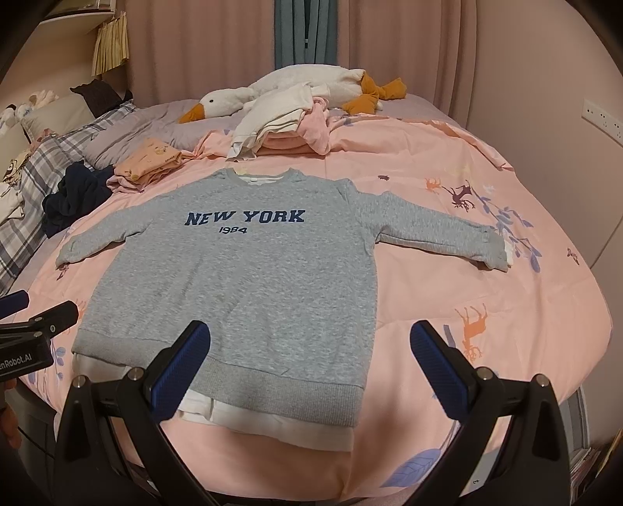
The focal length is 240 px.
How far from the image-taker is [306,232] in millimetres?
365

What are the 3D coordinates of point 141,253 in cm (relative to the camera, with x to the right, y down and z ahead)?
(-29.5, -0.2, 33.5)

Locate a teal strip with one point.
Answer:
(301, 30)

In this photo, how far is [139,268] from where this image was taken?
31.0 centimetres

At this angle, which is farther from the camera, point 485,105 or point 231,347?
point 485,105

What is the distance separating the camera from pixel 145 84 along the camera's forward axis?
37.73 inches

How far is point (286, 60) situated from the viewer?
1.011m

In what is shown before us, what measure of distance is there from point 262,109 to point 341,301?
553mm

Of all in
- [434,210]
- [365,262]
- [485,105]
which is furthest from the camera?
[485,105]

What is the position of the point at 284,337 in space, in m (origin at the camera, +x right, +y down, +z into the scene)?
(-0.029, 0.085, 0.234)

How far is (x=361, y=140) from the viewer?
0.599 m

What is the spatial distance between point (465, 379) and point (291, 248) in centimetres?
29.4

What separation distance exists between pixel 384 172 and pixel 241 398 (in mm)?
514

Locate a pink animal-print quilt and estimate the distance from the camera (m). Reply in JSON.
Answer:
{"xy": [486, 295], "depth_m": 0.272}

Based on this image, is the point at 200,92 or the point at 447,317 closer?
the point at 447,317

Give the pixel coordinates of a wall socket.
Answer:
(601, 118)

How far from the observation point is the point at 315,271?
303mm

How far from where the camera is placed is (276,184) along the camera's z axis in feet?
1.581

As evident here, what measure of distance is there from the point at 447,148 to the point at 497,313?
1.770ft

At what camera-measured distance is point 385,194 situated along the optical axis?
16.55 inches
